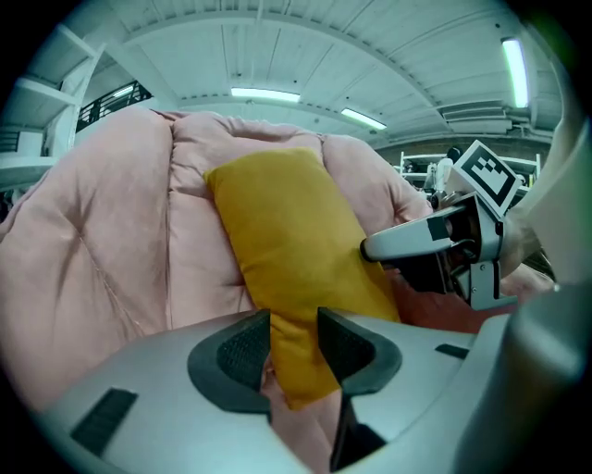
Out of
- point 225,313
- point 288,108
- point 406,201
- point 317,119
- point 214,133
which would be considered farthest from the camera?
point 317,119

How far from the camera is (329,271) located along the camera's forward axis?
0.12 meters

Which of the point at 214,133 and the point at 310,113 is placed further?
the point at 310,113

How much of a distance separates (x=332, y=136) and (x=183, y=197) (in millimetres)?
433

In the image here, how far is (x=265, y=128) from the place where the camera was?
0.829ft

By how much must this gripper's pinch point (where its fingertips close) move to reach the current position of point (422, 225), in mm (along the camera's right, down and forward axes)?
(97, -65, -16)

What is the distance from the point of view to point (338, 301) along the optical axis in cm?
11.6

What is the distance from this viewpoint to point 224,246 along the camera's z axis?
0.20m

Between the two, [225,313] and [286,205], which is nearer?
[286,205]

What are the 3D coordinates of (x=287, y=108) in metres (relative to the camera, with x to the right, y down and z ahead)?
(-0.229, -3.331, 2.817)

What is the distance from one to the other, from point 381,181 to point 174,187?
0.41m

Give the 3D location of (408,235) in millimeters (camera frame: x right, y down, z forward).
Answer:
(95, -3, 101)

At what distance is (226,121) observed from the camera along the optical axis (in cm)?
21.5

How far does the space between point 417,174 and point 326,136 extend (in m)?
3.74

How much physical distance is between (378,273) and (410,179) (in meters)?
4.39

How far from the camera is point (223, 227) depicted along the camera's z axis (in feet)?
0.70

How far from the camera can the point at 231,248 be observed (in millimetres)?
208

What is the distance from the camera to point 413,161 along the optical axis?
2685 mm

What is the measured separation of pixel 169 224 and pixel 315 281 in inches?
8.59

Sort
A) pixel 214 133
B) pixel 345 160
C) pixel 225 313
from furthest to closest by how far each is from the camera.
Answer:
1. pixel 345 160
2. pixel 214 133
3. pixel 225 313

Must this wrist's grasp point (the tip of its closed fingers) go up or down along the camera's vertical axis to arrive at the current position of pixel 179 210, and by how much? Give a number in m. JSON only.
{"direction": "up", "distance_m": 0.098}

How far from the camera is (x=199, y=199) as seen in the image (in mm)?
205

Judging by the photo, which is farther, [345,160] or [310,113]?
[310,113]

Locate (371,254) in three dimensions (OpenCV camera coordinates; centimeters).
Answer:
(7.1, 1.4, 12.3)

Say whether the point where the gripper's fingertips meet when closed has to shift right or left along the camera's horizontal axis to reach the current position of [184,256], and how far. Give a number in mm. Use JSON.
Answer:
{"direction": "left", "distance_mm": 161}

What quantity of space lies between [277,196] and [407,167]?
421.1 cm

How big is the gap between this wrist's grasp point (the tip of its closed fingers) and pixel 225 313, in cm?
12.3
